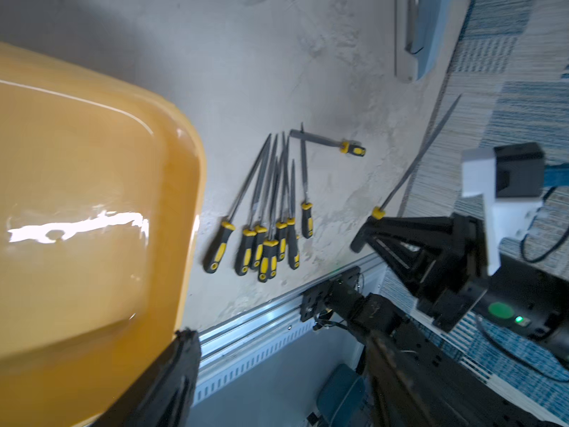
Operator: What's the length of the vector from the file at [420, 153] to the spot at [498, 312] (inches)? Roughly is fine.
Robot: Approximately 20 inches.
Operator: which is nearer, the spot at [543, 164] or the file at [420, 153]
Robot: The spot at [543, 164], it seems.
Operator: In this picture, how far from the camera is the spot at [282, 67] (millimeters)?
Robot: Somewhere near 267 millimeters.
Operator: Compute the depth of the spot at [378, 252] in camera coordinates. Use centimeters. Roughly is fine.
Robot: Estimated at 26 centimeters.
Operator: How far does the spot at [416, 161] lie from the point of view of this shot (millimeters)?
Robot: Its depth is about 635 millimeters.
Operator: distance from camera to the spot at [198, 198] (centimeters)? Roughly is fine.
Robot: Roughly 19 centimeters from the viewpoint.
